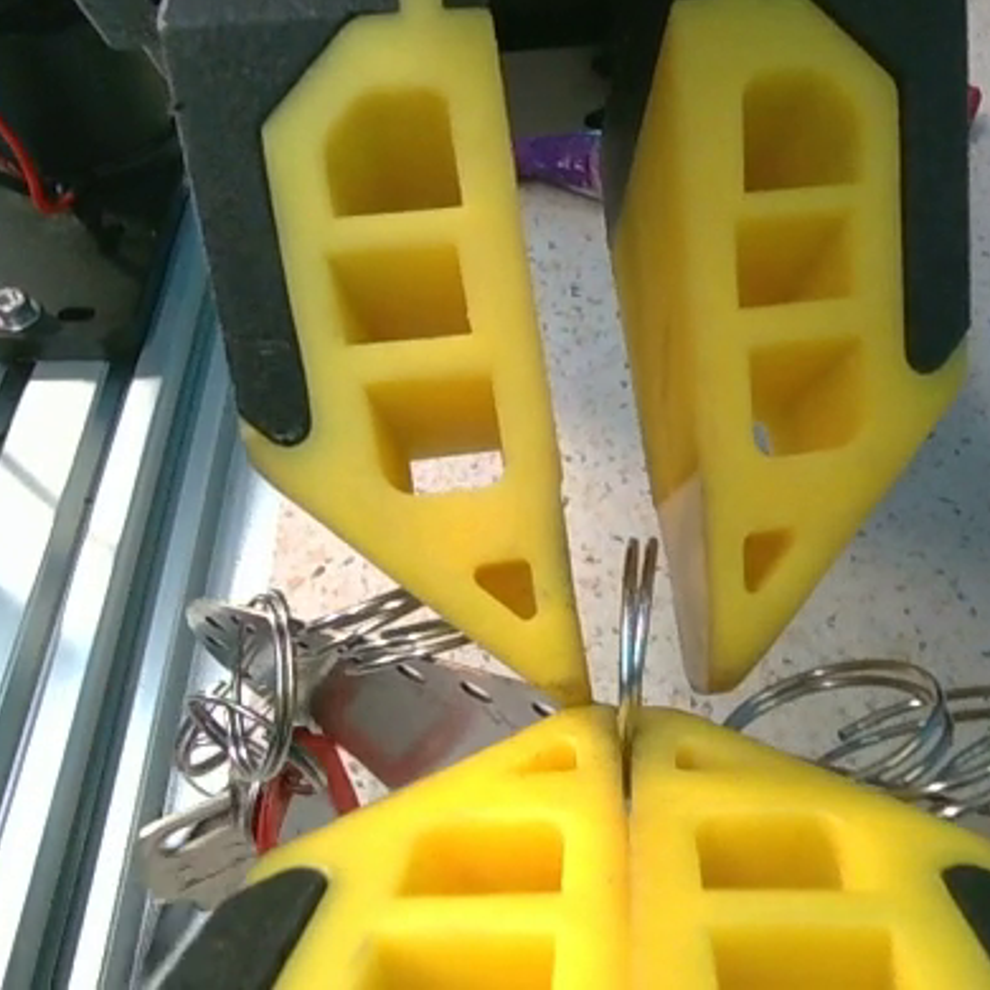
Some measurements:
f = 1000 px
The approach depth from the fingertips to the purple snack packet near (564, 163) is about 288 mm.
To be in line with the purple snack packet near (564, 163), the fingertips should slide 21 mm to the left.
